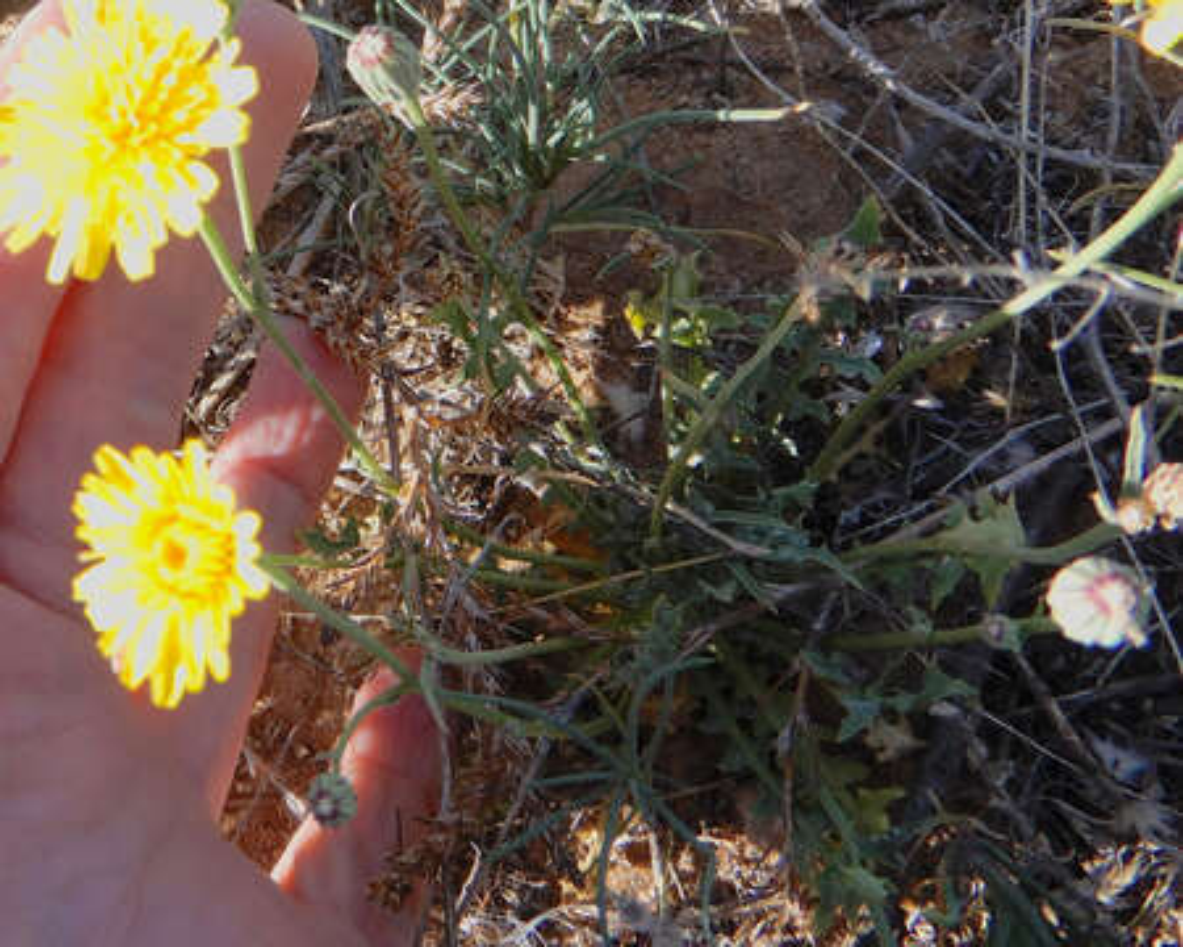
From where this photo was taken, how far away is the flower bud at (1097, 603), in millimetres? 220 mm
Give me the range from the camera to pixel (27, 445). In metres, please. 0.286 m
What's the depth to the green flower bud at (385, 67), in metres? 0.232 m
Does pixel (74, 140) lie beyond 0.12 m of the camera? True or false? true
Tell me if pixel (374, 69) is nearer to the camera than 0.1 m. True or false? false
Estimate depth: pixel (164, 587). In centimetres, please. 22.8 cm
